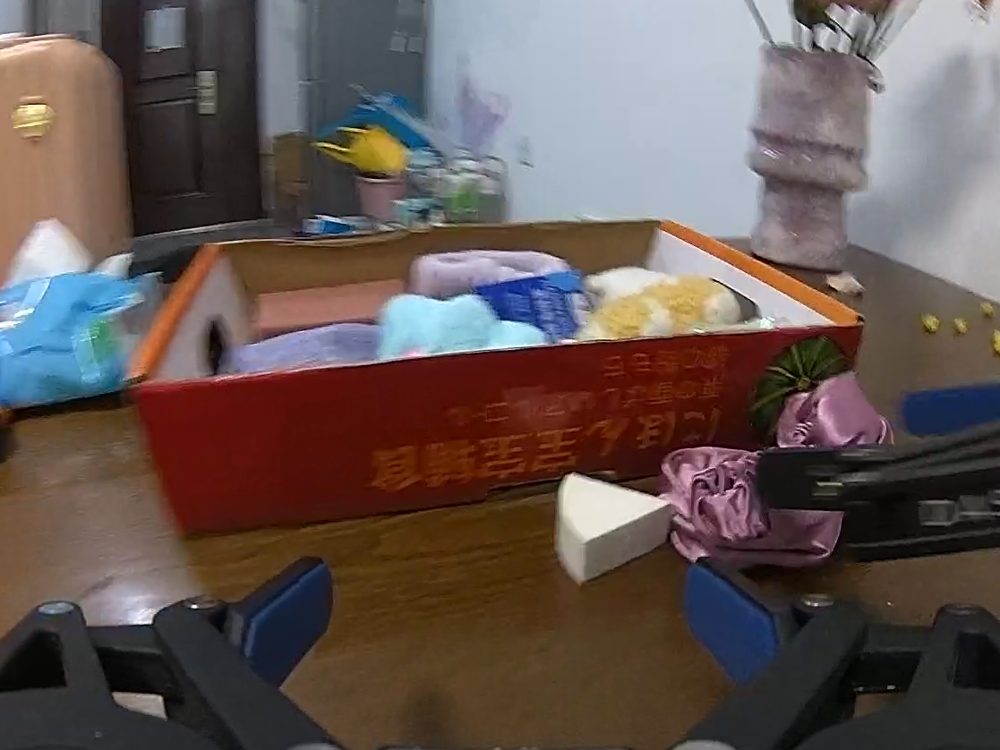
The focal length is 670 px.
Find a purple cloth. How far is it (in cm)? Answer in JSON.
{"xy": [711, 485], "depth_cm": 22.8}
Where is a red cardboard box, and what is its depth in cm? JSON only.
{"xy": [448, 429], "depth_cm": 25.6}
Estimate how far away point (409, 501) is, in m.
0.268
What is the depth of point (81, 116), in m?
0.381
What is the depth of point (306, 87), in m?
2.677
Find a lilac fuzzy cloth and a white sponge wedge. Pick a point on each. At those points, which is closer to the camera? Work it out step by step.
Lilac fuzzy cloth: at (437, 275), depth ≈ 40.8 cm
White sponge wedge: at (611, 525), depth ≈ 23.5 cm
Comparison: 23.5 < 40.8
Closer to the camera: white sponge wedge
